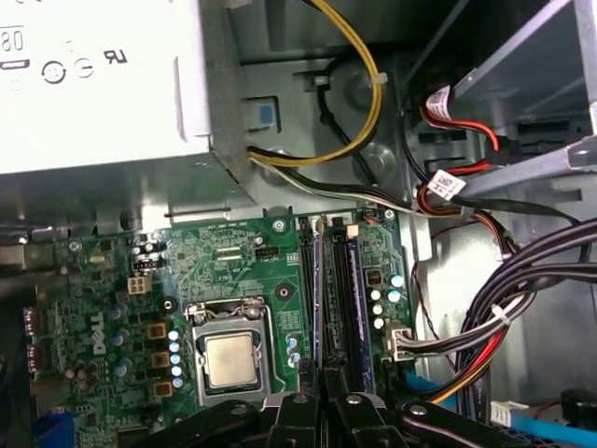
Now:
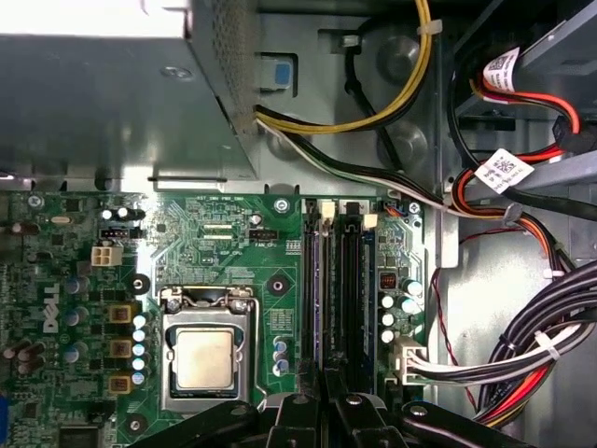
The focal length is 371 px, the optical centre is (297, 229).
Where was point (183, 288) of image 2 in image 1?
[205, 304]
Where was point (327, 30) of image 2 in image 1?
[300, 72]
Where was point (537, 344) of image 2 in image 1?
[494, 315]
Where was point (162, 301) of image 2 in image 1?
[190, 316]
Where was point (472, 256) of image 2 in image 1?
[445, 247]
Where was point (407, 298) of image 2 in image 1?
[392, 290]
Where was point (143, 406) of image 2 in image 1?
[183, 405]
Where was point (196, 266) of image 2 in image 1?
[214, 284]
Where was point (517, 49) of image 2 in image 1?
[448, 86]
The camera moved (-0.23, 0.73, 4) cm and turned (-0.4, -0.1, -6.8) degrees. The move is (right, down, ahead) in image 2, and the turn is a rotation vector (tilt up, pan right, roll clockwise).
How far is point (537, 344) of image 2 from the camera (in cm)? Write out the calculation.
Same point in image 1: (494, 315)
Lens distortion: small
Without the rotation = (494, 315) rotated by (0.4, 0.1, 6.8) degrees = (483, 335)
Disparity in x = 483 - 537 = -54 px
Pixels from centre = 483 - 297 = 186 px
Depth = (focal length × move right - pixels from centre × move ahead) / disparity = (371 × (-0.23) - 186 × 4) / (-54) = (-85.33 - 744) / (-54) = -829.33 / (-54) = 15.4 cm
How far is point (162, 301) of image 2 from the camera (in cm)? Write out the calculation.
Same point in image 1: (190, 316)
Lens distortion: small
Without the rotation = (190, 316) rotated by (0.4, 0.1, 6.8) degrees = (181, 300)
Disparity in x = 181 - 162 = 19 px
Pixels from centre = 181 - 297 = -116 px
Depth = (focal length × move right - pixels from centre × move ahead) / disparity = (371 × (-0.23) - (-116) × 4) / 19 = (-85.33 - (-464)) / 19 = 378.67 / 19 = 19.9 cm
